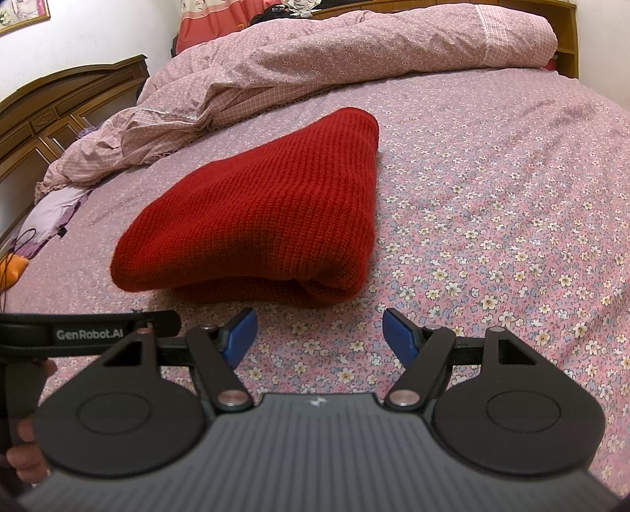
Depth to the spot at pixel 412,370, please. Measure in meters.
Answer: 0.067 m.
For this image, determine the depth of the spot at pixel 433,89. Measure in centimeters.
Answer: 52.5 cm.
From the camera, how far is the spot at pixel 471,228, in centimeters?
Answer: 23.3 cm.
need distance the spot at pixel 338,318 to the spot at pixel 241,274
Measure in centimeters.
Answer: 7.7 cm.
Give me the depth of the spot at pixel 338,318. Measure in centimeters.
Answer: 21.0 cm.
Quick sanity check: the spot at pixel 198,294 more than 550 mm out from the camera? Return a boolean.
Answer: False
